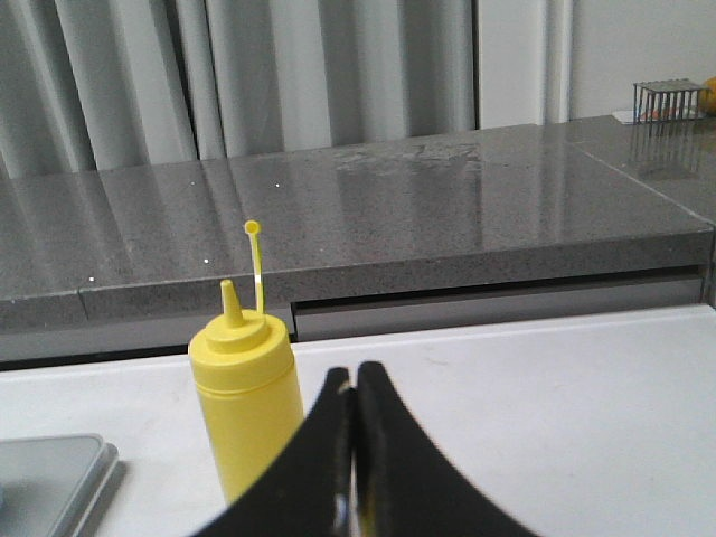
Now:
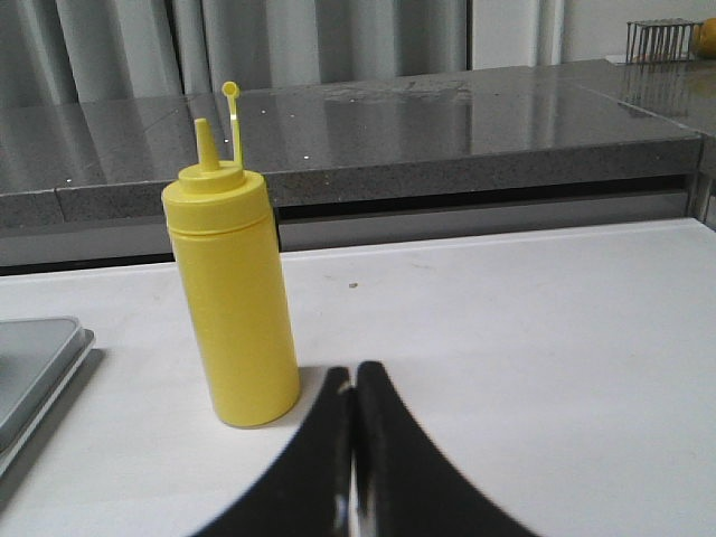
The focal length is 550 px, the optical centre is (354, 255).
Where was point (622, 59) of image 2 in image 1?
[630, 117]
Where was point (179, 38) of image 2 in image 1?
[194, 105]
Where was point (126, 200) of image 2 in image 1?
[147, 298]
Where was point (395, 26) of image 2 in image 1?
[404, 89]
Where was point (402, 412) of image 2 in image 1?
on the gripper
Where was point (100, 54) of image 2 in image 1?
[117, 121]
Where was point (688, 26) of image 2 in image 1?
[695, 91]
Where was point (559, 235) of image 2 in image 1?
[574, 325]
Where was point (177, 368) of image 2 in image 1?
[199, 488]
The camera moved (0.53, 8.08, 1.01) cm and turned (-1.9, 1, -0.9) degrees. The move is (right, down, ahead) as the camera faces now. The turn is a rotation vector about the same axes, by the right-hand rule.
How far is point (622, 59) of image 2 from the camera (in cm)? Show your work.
Match in image 1: (630, 117)
Lens distortion: small
Without the rotation = (630, 117) rotated by (1.9, -1, 0.9) degrees = (623, 103)
Shift in y = 103 - 59 = 44 px
Pixels from centre = 103 - 255 = -152 px
Depth = (focal length · move down - pixels from centre · move ahead) / shift = (550 · 8.08 - (-152) · 1.01) / 44 = (4444 - (-153.52)) / 44 = 4597.52 / 44 = 104.5 cm
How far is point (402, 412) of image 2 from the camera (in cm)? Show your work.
Match in image 1: it moves with the camera, so can't triangulate
Estimated depth ≈ 9.2 cm
